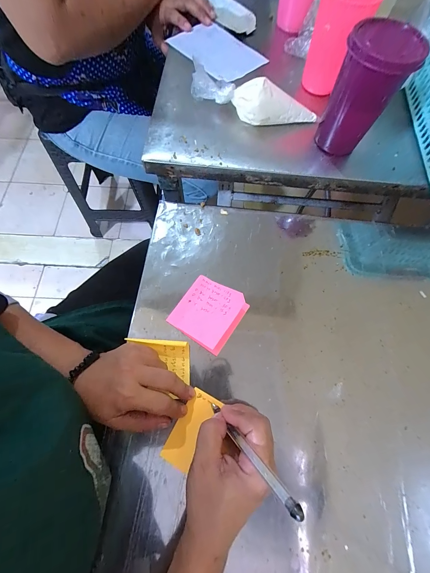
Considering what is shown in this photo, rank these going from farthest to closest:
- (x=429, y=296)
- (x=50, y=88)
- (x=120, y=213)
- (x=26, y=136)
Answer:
(x=26, y=136)
(x=120, y=213)
(x=50, y=88)
(x=429, y=296)

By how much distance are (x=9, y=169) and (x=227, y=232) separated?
1467 millimetres

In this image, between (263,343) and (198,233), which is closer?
(263,343)

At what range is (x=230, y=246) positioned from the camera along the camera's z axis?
1.125ft

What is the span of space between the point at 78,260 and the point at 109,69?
779 millimetres

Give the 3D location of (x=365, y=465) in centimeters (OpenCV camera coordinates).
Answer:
(15.7, 18.6, 25.2)

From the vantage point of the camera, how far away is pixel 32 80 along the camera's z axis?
51.6cm

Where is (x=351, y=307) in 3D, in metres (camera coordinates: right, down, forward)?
(0.177, 0.027, 0.313)

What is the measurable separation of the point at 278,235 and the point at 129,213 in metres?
0.829

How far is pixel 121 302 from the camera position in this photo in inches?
17.90

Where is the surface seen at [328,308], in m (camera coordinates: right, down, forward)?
(0.146, 0.029, 0.312)

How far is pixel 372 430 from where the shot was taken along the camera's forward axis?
26.3cm

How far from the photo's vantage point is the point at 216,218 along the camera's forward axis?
14.12 inches

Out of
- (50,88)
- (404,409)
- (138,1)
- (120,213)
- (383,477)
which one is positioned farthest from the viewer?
(120,213)

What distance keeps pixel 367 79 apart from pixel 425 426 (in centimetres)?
38.7

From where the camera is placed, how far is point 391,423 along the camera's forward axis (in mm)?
266

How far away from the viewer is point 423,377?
286 mm

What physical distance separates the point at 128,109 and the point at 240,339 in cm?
63.1

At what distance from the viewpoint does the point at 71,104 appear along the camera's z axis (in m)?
0.559

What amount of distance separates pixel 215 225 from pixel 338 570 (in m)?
0.393

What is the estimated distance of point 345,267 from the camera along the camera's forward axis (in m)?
0.332

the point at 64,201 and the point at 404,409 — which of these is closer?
the point at 404,409
